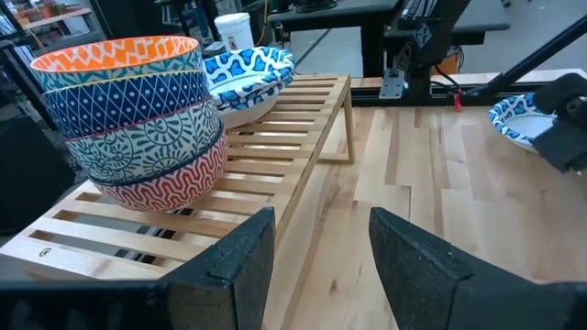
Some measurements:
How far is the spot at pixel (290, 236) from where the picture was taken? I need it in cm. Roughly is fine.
approximately 45 cm
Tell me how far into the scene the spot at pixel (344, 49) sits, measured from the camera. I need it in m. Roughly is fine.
approximately 3.49 m
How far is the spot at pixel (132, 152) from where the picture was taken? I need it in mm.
approximately 204 mm
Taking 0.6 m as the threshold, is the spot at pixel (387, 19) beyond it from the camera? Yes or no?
yes
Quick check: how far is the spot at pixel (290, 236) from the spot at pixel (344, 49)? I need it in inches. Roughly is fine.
approximately 135 in
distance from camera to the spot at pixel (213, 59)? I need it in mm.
approximately 460 mm
